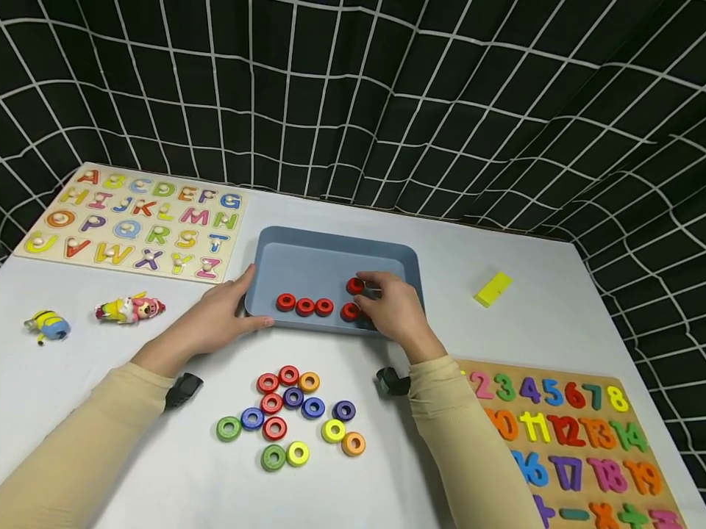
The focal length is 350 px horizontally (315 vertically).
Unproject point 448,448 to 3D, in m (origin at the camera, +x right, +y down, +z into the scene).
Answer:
(0.100, 0.217, 0.382)

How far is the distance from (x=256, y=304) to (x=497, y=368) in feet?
1.241

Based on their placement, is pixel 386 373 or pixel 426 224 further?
pixel 426 224

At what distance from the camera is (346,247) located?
619mm

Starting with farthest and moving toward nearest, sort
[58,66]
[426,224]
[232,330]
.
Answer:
[426,224]
[58,66]
[232,330]

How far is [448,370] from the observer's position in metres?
0.402

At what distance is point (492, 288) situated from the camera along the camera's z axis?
0.645 m

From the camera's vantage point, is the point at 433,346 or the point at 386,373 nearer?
the point at 433,346

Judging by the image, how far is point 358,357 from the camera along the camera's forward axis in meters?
0.511

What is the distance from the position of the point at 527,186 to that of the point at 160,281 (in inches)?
26.09

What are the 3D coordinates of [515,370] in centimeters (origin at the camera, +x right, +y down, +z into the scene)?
(24.4, 17.8, 55.4)

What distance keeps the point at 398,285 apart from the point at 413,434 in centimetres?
21.4

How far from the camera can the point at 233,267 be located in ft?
1.789

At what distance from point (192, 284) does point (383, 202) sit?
0.397 meters

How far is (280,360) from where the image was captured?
0.478m

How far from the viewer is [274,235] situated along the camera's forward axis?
0.592 m

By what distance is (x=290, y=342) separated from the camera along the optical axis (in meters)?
0.496

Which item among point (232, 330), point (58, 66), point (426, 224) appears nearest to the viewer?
point (232, 330)

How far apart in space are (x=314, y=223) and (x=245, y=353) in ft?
0.912

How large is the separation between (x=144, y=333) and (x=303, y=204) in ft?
1.207

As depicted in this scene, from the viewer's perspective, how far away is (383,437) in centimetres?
45.7

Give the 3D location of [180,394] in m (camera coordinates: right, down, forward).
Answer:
(-0.203, 0.170, 0.395)

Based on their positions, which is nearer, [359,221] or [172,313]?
[172,313]
